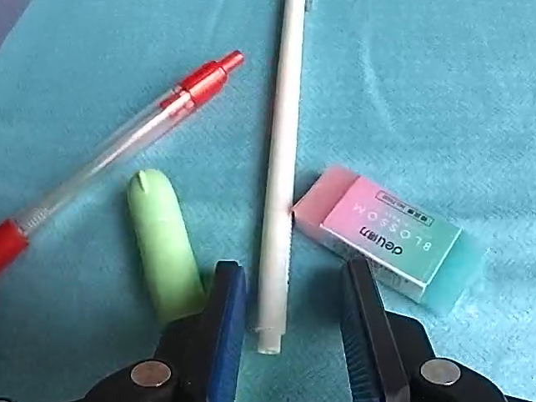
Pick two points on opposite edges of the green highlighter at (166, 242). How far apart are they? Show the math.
Physical span ≈ 1.4 cm
Edges: (138, 251), (189, 236)
Apparent span = √((189 − 138)² + (251 − 236)²) = 53 px
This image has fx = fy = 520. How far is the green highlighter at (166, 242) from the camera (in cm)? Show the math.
Distance from the camera = focal length × physical span ÷ apparent span = 520 × 1.4 ÷ 53 = 13.7 cm
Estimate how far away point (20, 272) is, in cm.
13.6
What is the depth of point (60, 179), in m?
0.155
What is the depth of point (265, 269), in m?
0.126
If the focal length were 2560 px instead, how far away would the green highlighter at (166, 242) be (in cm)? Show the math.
Distance from the camera = focal length × physical span ÷ apparent span = 2560 × 1.4 ÷ 53 = 67.6 cm
